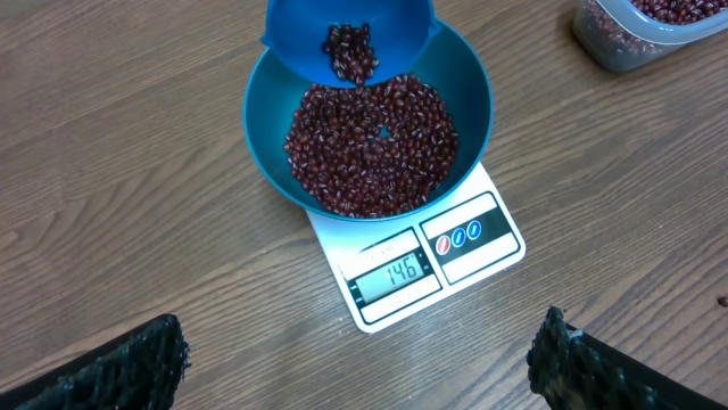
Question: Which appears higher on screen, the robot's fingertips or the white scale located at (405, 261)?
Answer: the white scale located at (405, 261)

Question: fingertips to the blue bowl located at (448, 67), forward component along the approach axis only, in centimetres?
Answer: 22.8 cm

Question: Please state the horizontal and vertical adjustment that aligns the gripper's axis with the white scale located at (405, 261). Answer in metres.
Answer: 0.032 m to the right, 0.099 m down

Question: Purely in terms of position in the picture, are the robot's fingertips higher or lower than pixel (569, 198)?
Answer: lower

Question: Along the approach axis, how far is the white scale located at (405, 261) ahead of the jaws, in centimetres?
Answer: 17.8 cm

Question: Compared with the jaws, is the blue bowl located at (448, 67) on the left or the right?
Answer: right

